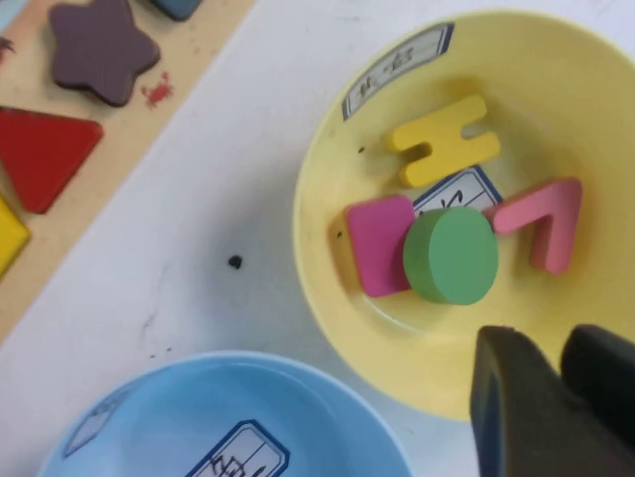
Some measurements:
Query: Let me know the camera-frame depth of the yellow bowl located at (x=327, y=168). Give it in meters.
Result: about 0.213 meters
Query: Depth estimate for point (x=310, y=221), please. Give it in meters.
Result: about 0.208 meters
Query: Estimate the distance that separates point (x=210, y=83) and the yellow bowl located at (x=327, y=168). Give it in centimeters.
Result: about 5.4 centimeters
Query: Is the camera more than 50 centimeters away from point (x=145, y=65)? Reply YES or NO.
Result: NO
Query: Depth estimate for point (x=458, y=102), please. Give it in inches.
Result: about 8.6 inches
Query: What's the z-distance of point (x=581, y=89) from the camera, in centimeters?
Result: about 20.4 centimeters
